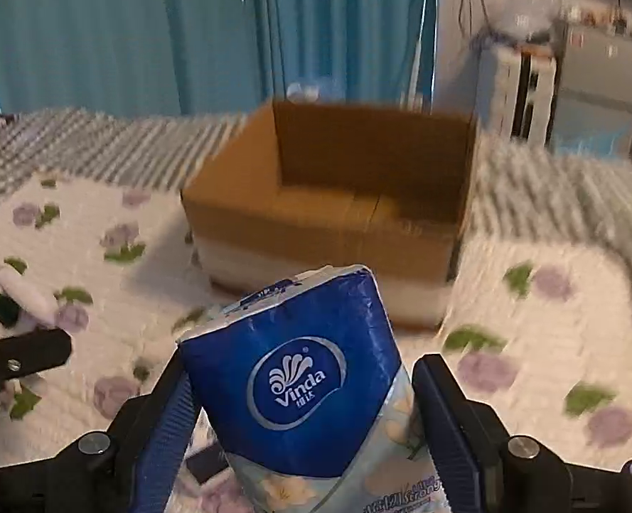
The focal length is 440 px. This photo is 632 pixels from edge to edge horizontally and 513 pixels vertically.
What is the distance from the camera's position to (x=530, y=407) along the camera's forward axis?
0.975ft

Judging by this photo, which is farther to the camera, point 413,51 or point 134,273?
point 413,51

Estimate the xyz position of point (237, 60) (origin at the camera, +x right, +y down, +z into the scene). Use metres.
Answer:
(-0.382, -0.950, 1.958)

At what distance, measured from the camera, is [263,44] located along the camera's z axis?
210.4 centimetres

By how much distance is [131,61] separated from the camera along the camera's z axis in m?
1.284

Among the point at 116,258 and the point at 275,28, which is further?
the point at 275,28

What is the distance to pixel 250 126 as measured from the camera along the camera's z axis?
426mm

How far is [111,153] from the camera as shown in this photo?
63.5 centimetres

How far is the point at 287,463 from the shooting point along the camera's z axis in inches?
3.98

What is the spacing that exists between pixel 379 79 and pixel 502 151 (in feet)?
5.641

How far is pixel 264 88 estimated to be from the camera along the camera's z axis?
2.268m

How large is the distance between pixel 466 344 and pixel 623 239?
258mm

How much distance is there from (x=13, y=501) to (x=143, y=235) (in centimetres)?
44.0

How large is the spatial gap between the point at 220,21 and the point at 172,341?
1.798 metres

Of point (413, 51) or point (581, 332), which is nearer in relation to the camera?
point (581, 332)

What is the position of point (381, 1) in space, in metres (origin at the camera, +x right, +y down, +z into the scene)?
(0.327, -1.253, 1.879)

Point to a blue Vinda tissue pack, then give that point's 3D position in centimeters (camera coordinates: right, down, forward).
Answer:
[310,394], at (-0.1, 3.3, 10.2)

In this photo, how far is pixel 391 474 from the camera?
0.340ft
